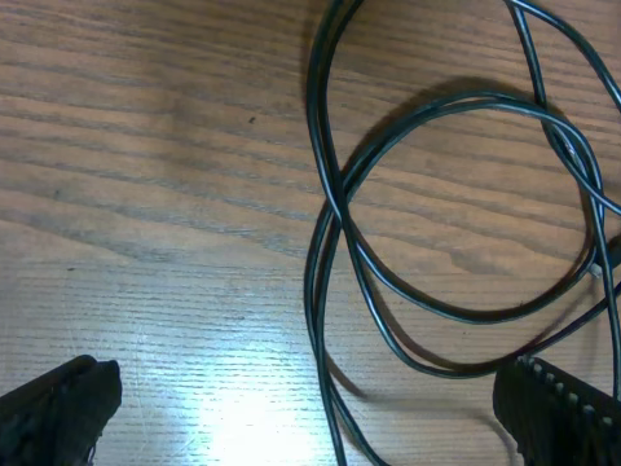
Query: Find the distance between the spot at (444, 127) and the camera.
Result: Maybe 8.6 inches.
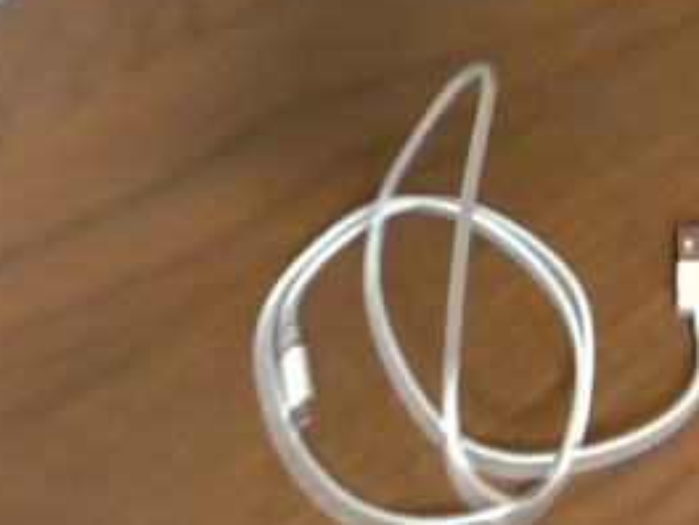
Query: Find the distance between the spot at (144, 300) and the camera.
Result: Maybe 11.0 inches.
